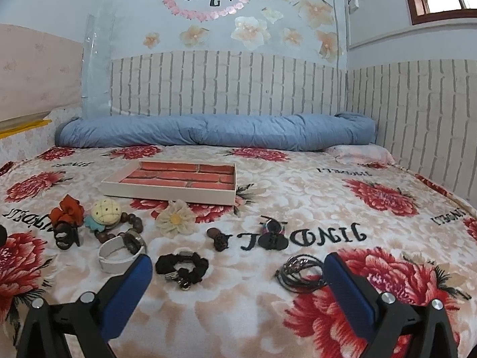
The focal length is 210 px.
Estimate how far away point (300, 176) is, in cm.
66.1
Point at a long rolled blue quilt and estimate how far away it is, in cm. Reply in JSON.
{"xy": [216, 134], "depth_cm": 102.2}
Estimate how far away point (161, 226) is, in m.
0.330
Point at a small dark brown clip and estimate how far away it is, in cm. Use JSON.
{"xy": [218, 237], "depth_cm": 30.3}
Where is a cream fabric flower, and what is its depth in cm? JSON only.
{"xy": [176, 222], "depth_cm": 34.0}
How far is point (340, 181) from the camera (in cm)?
65.3
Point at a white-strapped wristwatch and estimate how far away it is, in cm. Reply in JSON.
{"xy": [118, 251], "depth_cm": 27.2}
